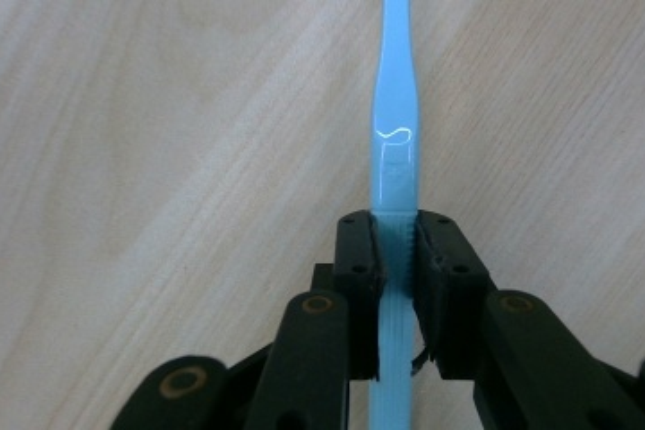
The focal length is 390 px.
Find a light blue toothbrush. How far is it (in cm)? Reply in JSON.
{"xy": [395, 154], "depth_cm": 9.3}
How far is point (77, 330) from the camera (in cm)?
12.6
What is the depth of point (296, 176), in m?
0.119
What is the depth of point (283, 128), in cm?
11.7
